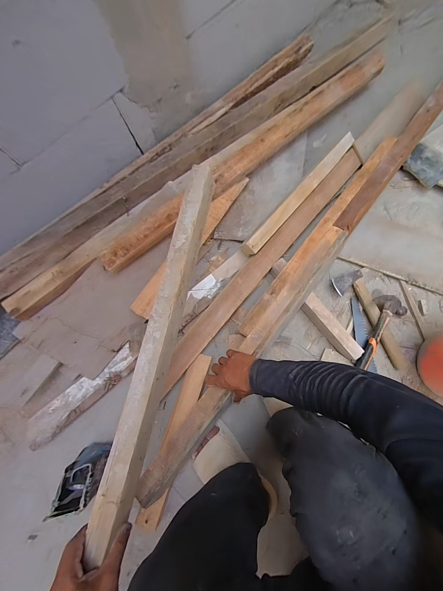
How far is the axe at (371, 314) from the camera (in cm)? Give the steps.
Edges: (355, 281), (404, 371)
Actual size ≈ 30.0 cm
Size in the image = √((404 - 355)² + (371 - 281)²) = 102 px
Focal length ≈ 240 px
Distance from the camera = focal length × actual size / size in the image = 240 × 30.0 / 102 = 70.6 cm
